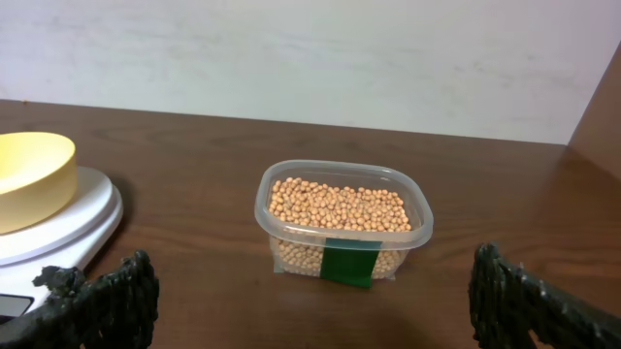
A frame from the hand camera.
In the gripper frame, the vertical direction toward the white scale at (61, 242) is down.
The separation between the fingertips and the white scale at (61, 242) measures 271 millimetres.
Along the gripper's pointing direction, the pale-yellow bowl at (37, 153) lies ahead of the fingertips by 222 millimetres.
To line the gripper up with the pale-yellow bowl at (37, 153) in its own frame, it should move 276 millimetres left and 42 millimetres down.
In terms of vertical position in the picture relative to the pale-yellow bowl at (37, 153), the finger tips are further down.
